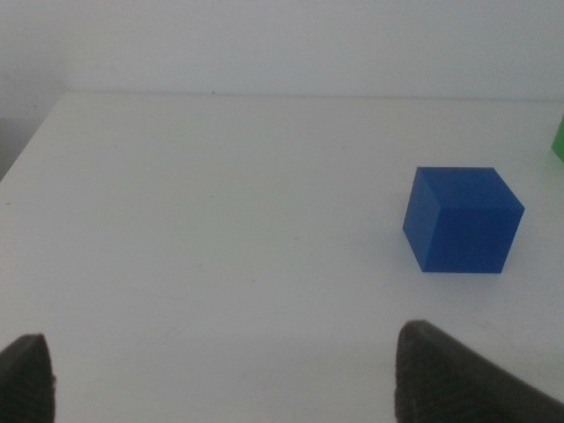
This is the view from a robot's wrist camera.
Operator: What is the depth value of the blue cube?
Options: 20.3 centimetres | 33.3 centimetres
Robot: 33.3 centimetres
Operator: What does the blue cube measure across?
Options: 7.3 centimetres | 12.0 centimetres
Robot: 7.3 centimetres
